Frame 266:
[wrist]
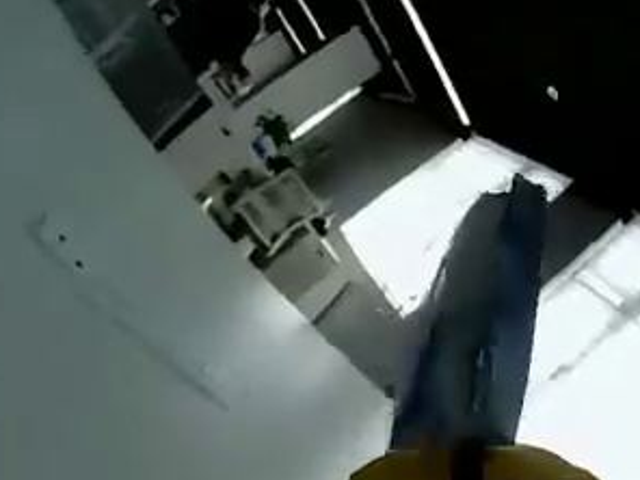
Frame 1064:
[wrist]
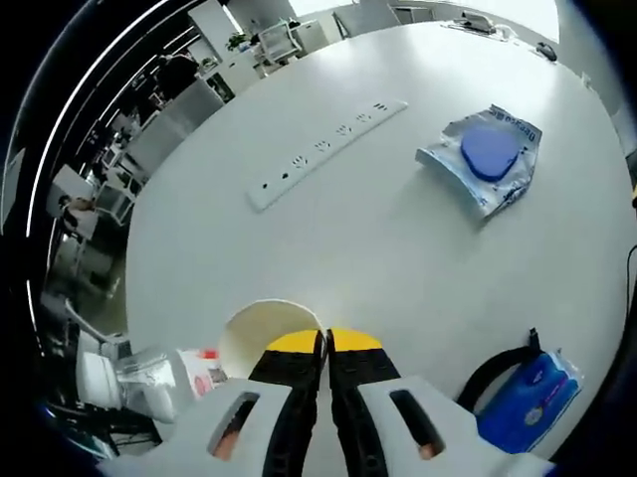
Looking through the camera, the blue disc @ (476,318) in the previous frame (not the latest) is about 11 centimeters away.
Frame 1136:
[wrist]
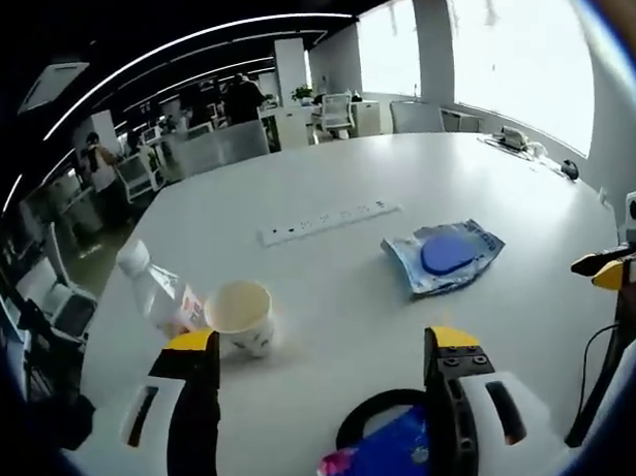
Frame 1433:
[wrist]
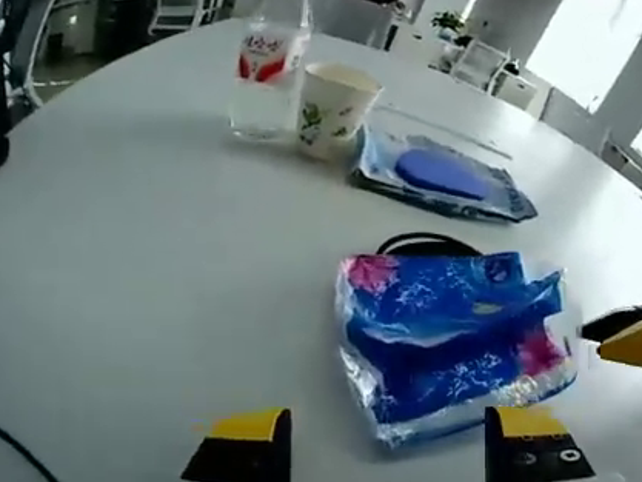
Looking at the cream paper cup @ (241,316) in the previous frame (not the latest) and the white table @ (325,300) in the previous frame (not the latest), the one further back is the white table.
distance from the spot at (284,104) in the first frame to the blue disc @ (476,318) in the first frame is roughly 602 centimeters
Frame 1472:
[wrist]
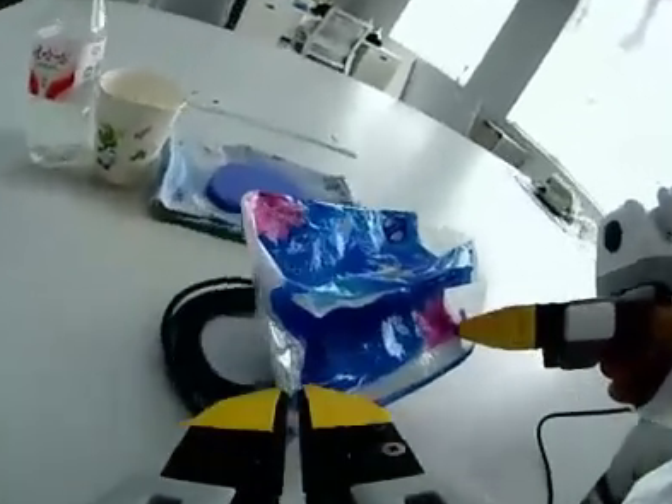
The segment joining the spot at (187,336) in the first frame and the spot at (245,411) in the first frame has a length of 12 centimeters.
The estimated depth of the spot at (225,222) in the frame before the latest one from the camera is 23 centimeters.
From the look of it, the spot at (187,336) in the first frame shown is 57 centimeters from the camera.
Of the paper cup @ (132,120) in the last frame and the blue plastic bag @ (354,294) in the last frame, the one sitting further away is the paper cup.
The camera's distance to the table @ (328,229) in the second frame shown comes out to 23 centimeters.
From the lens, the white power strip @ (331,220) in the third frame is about 44 centimeters away.
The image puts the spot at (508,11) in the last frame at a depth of 256 centimeters.
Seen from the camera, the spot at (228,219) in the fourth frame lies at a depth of 23 centimeters.
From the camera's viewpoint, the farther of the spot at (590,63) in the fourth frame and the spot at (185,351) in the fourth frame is the spot at (590,63) in the fourth frame.
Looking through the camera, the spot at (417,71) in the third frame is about 221 centimeters away.
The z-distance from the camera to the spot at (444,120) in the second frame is 24 centimeters.
